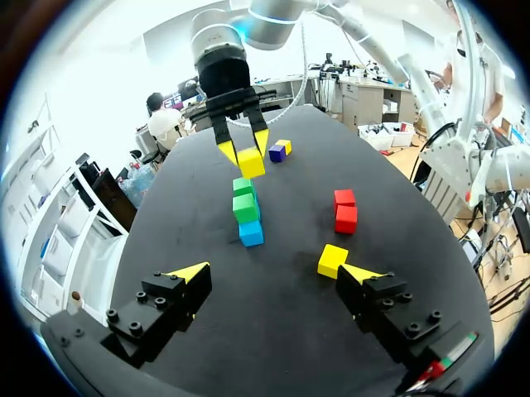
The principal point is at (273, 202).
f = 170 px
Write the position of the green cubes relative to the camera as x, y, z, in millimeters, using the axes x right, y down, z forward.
[-39, 8, 240]
